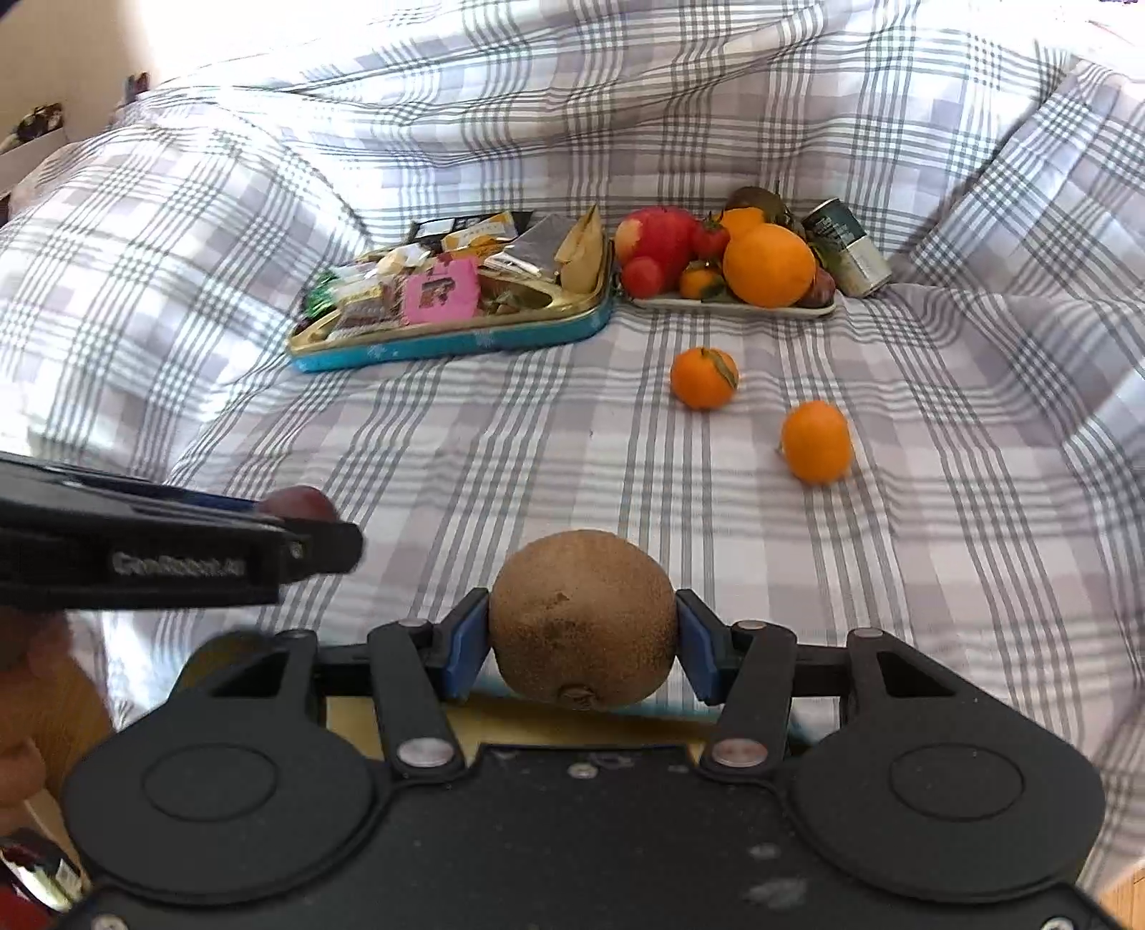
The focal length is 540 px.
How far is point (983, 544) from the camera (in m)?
0.227
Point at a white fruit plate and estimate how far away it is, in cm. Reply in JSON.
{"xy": [731, 305], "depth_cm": 40.5}
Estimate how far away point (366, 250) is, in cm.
56.4
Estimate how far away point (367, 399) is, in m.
0.385
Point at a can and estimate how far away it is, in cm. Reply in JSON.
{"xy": [852, 247], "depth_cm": 42.6}
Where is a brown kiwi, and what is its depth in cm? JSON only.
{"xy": [584, 619], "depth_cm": 11.2}
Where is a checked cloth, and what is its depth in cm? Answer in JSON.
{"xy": [430, 458], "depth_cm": 33.3}
